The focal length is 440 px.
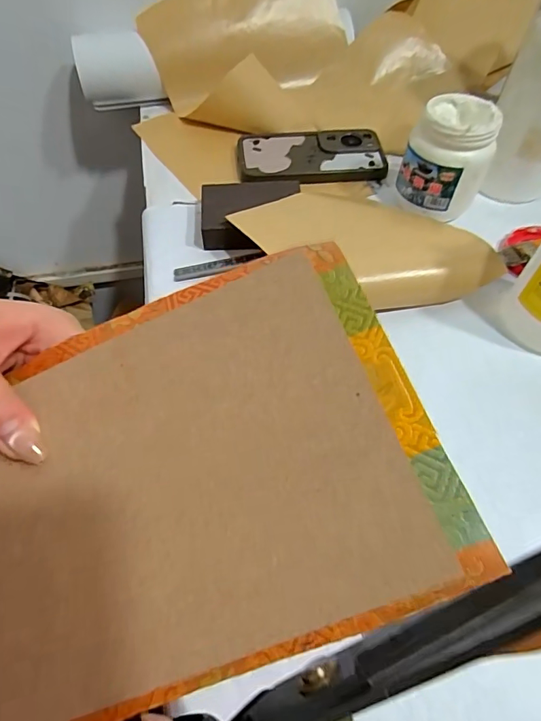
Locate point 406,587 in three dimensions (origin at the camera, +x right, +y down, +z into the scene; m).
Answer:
(0.039, 0.065, 0.125)

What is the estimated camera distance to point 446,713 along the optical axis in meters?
0.225

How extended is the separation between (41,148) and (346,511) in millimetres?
758

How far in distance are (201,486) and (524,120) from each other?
445 mm

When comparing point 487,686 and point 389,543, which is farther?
point 487,686

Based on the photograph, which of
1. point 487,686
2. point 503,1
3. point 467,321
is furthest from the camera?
point 503,1

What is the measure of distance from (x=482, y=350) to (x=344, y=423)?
0.270m

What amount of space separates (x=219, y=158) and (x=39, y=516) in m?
0.467

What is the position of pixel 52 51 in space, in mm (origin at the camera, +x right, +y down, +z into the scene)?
(-266, -376, 542)

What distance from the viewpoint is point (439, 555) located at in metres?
0.124

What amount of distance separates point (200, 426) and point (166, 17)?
0.599 m

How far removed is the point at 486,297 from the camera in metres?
0.395

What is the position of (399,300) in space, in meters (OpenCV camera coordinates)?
(0.112, -0.052, 0.381)

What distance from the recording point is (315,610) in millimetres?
129

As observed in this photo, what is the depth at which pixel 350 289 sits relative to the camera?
0.176m

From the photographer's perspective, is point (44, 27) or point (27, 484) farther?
point (44, 27)

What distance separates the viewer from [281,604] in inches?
5.19

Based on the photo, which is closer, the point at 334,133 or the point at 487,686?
the point at 487,686

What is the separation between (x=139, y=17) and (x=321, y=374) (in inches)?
23.86

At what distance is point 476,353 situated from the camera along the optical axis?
1.203ft

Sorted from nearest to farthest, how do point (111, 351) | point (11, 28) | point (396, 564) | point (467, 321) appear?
1. point (396, 564)
2. point (111, 351)
3. point (467, 321)
4. point (11, 28)

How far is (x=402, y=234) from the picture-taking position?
1.283 feet

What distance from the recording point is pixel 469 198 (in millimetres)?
446
